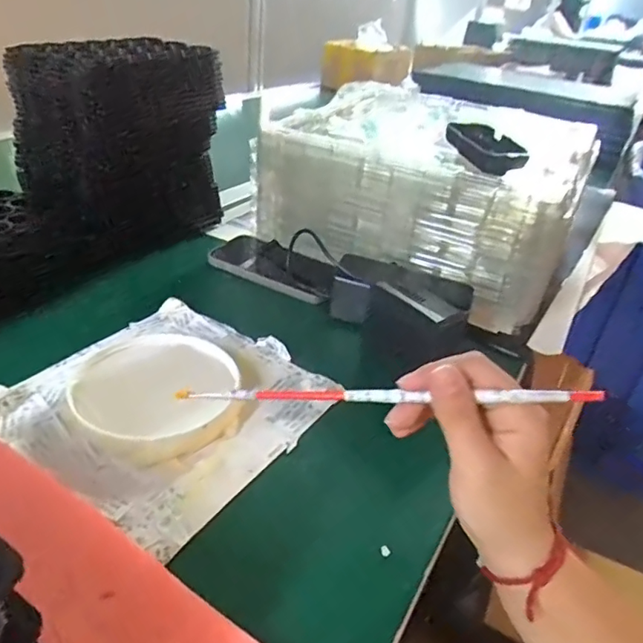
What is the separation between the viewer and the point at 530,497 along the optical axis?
27.9 centimetres

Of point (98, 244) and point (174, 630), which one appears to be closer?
point (174, 630)

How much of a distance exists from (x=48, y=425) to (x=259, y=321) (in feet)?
0.84

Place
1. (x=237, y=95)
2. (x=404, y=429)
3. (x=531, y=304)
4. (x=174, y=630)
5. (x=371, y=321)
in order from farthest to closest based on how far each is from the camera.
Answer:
(x=237, y=95)
(x=531, y=304)
(x=371, y=321)
(x=404, y=429)
(x=174, y=630)

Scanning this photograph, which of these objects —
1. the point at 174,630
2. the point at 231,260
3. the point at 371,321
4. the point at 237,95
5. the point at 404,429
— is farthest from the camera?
the point at 237,95

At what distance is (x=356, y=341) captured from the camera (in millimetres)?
495

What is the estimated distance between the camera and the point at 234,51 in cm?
145.6

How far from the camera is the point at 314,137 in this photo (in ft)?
1.82

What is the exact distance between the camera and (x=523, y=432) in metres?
0.28

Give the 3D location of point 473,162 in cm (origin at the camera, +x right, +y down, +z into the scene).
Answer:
(15.4, -16.1, 54.5)

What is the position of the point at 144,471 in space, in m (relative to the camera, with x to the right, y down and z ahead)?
(-0.116, 0.099, 0.352)

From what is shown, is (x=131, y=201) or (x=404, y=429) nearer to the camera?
(x=404, y=429)

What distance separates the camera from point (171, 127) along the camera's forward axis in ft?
1.96

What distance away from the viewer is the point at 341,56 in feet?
5.18

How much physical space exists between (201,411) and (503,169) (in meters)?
0.38

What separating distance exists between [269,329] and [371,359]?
0.14m

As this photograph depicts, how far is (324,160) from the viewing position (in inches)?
21.80

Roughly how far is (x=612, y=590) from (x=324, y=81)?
4.951 feet

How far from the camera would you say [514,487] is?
10.84 inches

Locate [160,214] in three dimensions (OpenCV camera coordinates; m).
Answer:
(-0.189, -0.125, 0.626)

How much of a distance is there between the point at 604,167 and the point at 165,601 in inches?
46.65

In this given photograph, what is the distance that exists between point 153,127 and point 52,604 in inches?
18.98

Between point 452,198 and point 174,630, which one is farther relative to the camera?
point 452,198
